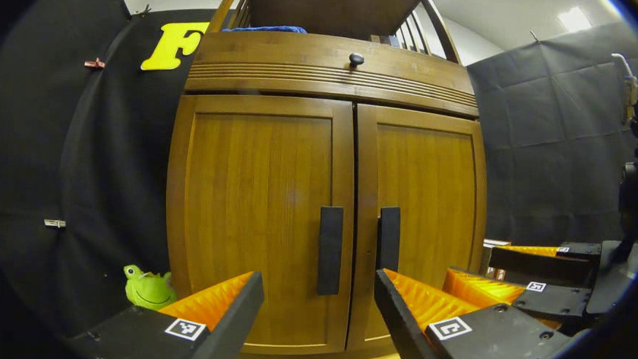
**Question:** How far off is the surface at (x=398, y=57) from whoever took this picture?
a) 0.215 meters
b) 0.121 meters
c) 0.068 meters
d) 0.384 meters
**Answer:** d

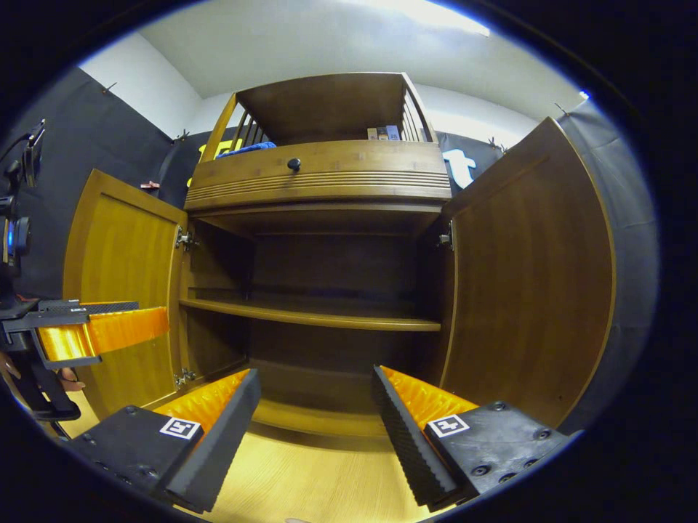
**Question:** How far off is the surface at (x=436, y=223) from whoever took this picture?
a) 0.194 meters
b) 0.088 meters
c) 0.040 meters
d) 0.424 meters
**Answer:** d

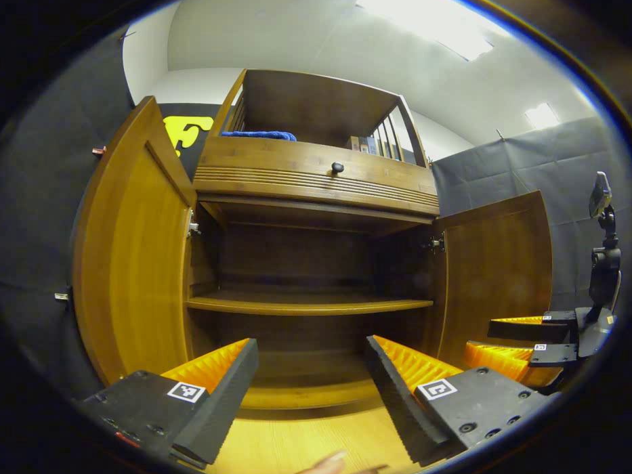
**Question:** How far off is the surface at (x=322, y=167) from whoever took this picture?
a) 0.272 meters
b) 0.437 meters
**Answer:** b

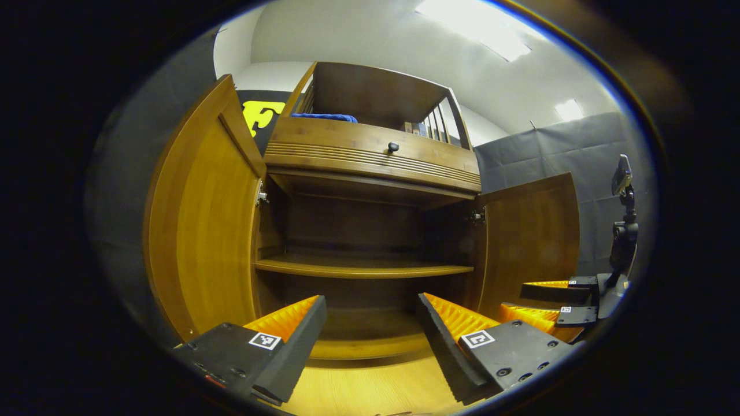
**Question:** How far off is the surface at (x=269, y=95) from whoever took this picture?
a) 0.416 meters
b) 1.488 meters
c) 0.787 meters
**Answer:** c

